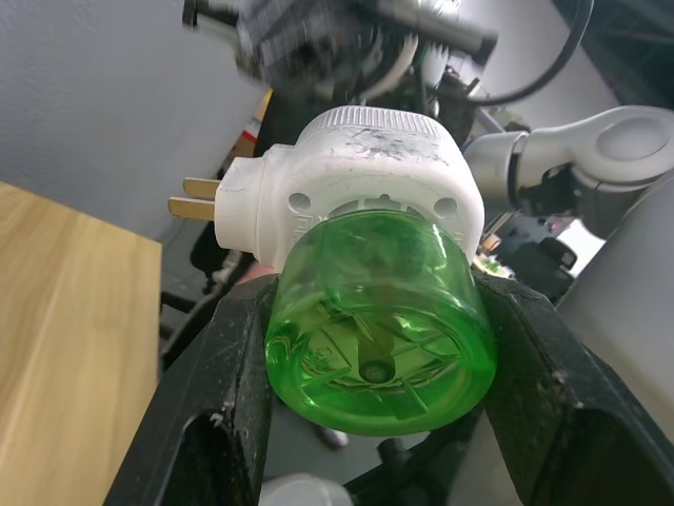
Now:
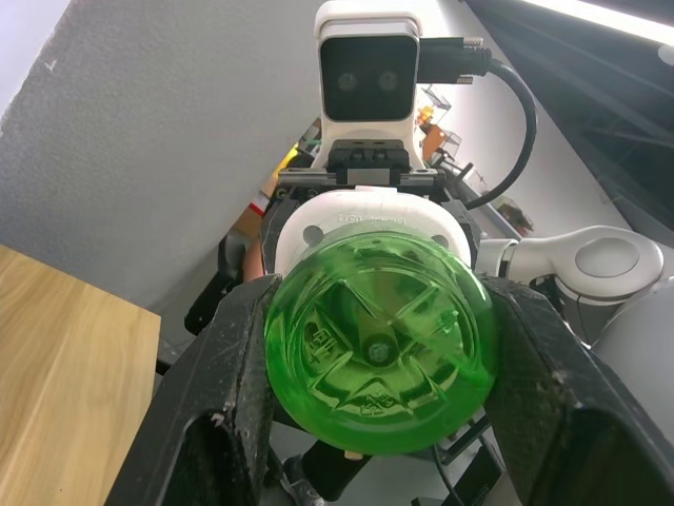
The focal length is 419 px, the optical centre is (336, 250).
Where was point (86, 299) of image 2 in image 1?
[82, 229]
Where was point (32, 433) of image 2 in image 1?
[41, 356]
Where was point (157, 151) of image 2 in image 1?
[138, 69]
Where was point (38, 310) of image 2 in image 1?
[32, 239]
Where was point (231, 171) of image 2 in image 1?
[220, 89]
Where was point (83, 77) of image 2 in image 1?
out of view
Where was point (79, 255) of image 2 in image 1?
[72, 188]
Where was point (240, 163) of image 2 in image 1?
[230, 81]
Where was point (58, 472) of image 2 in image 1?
[72, 390]
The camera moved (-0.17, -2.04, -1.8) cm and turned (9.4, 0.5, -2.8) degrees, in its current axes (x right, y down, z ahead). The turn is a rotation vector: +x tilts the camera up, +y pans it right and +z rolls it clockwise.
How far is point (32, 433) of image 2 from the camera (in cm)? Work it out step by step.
Same point in image 1: (41, 356)
Lens distortion: small
Without the rotation = (41, 356) rotated by (-9.4, -0.5, 2.8) degrees = (12, 418)
Parallax in x = 12 - 32 = -20 px
Pixels from centre = 12 - 336 = -324 px
Depth = (focal length × move right - pixels from centre × move ahead) / parallax = (419 × (-0.17) - (-324) × (-1.8)) / (-20) = (-71.23 - 583.2) / (-20) = -654.43 / (-20) = 32.7 cm
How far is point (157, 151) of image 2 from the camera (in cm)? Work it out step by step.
Same point in image 1: (138, 69)
Lens distortion: small
Without the rotation = (138, 69) rotated by (-9.4, -0.5, 2.8) degrees = (152, 136)
Parallax in y = 136 - 151 = -15 px
Pixels from centre = 136 - 250 = -114 px
Depth = (focal length × move down - pixels from centre × move ahead) / parallax = (419 × (-2.04) - (-114) × (-1.8)) / (-15) = (-854.76 - 205.2) / (-15) = -1059.96 / (-15) = 70.7 cm
